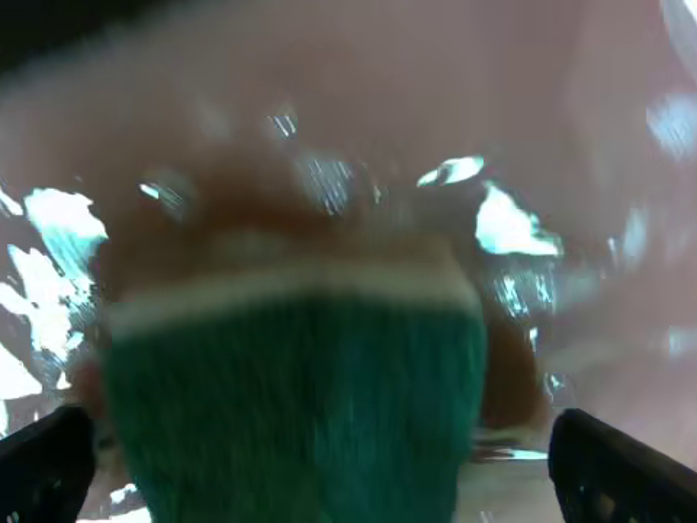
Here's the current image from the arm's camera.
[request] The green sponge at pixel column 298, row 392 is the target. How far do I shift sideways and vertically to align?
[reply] 0.1 inches to the left, 0.7 inches up.
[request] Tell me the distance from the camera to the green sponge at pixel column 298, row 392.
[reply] Approximately 3.1 inches.
